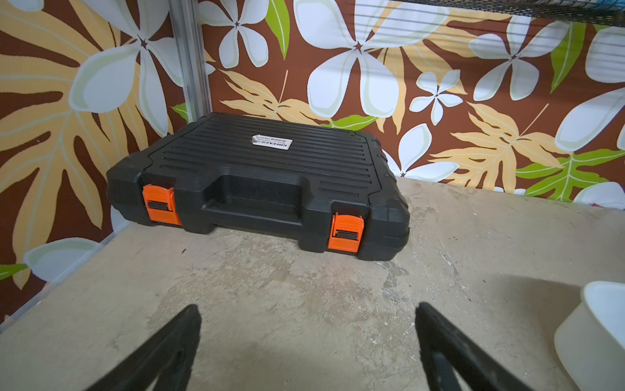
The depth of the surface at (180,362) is 0.082 meters.
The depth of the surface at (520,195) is 0.462 meters.
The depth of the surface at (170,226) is 0.293 meters.
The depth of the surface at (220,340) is 0.193 meters.
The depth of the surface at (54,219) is 0.253 meters.
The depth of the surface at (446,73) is 0.410 meters.
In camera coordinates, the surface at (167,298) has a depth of 0.218 meters.
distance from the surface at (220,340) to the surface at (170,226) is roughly 0.167 meters
